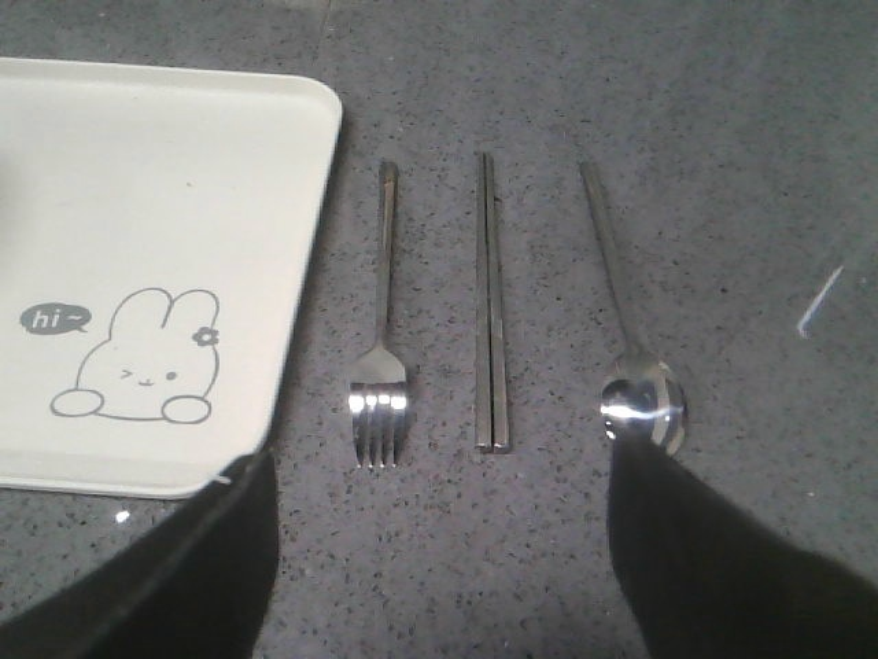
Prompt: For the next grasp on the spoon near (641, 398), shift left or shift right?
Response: Easy: right.

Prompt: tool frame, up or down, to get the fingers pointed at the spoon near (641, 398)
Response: Go down.

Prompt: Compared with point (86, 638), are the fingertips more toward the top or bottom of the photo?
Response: The fingertips are nearer the top of the photo than point (86, 638).

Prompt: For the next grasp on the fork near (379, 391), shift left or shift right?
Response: Easy: left.

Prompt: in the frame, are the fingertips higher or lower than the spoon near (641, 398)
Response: The fingertips are lower in the frame.

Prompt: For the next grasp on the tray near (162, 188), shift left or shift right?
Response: Easy: left.

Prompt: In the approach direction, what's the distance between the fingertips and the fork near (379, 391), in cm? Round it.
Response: About 17 centimeters, forward only.

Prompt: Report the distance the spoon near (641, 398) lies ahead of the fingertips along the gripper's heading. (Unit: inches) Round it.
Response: Something like 7 inches.

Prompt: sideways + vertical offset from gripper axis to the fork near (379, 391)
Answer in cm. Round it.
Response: Shift 3 centimeters left and 6 centimeters down.

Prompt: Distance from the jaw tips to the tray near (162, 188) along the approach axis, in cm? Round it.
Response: Around 27 centimeters forward.

